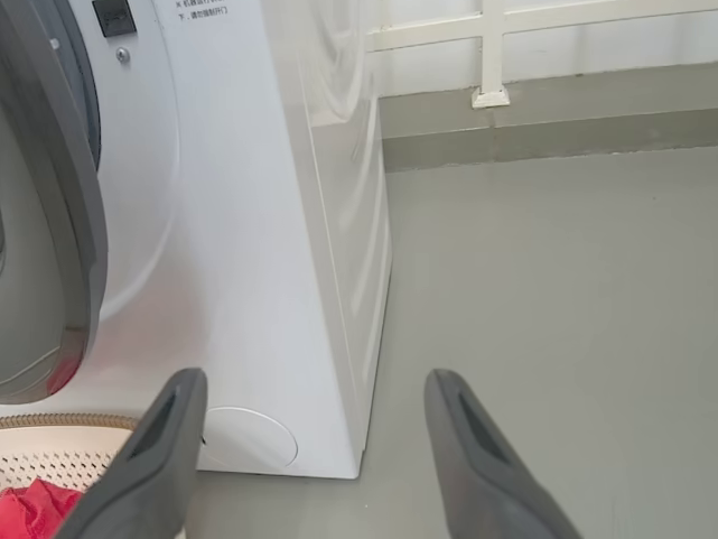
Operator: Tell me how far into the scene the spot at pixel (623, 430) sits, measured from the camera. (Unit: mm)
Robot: Roughly 561 mm.
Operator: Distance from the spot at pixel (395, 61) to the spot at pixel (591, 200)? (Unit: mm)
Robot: Roughly 481 mm.
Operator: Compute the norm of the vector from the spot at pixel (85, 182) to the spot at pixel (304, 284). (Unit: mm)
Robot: Roughly 171 mm.
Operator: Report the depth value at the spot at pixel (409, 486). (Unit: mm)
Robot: Roughly 532 mm.
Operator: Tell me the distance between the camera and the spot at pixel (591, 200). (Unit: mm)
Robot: Roughly 952 mm.
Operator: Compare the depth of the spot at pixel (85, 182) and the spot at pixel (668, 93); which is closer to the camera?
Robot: The spot at pixel (85, 182).
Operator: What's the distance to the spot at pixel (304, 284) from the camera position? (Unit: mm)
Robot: Roughly 384 mm.
